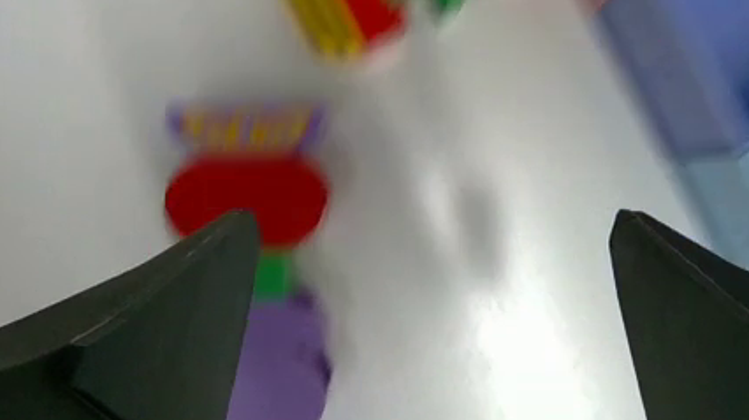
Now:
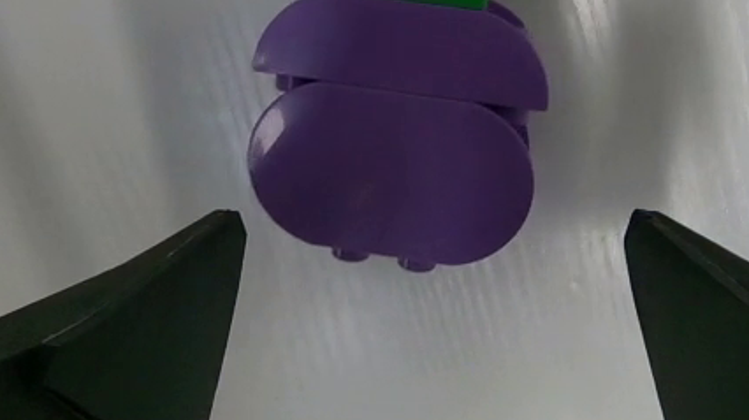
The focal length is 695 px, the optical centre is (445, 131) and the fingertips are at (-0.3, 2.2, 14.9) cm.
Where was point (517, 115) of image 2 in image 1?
[312, 351]
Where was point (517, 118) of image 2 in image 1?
[311, 354]
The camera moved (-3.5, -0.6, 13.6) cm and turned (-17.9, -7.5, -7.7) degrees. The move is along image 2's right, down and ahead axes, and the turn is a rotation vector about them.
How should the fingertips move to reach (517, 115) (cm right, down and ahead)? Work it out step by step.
In image 1: (312, 351)
Lens distortion: small
Corrected for the turn = (312, 351) rotated by (17.9, 7.5, 7.7) degrees = (396, 113)
Shift in x = 396 − 517 = -121 px
Pixels from centre = 396 − 445 = -49 px
Depth = (focal length × move right − pixels from centre × move ahead) ÷ shift = (695 × (-3.5) − (-49) × 13.6) ÷ (-121) = (-2432.5 − (-666.4)) ÷ (-121) = -1766.1 ÷ (-121) = 14.6 cm
Right of the camera = (x − centre x) × depth ÷ focal length = (517 − 445) × 14.6 ÷ 695 = 1.5 cm
Down from the camera = (y − centre y) × depth ÷ focal length = (115 − 131) × 14.6 ÷ 695 = -0.3 cm
From the fingertips = (right, down, depth) − fingertips = (1.5, -0.3, 14.6) − (-0.3, 2.2, 14.9) = (1.8, -2.5, -0.3) cm
Would closing now pinch that exact spot? no
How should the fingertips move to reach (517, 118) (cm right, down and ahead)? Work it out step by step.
In image 1: (311, 354)
Lens distortion: small
Corrected for the turn = (311, 354) rotated by (17.9, 7.5, 7.7) degrees = (395, 116)
Shift in x = 395 − 517 = -122 px
Pixels from centre = 395 − 445 = -50 px
Depth = (focal length × move right − pixels from centre × move ahead) ÷ shift = (695 × (-3.5) − (-50) × 13.6) ÷ (-122) = (-2432.5 − (-680)) ÷ (-122) = -1752.5 ÷ (-122) = 14.4 cm
Right of the camera = (x − centre x) × depth ÷ focal length = (517 − 445) × 14.4 ÷ 695 = 1.5 cm
Down from the camera = (y − centre y) × depth ÷ focal length = (118 − 131) × 14.4 ÷ 695 = -0.3 cm
From the fingertips = (right, down, depth) − fingertips = (1.5, -0.3, 14.4) − (-0.3, 2.2, 14.9) = (1.8, -2.5, -0.5) cm
Would closing now pinch that exact spot? no
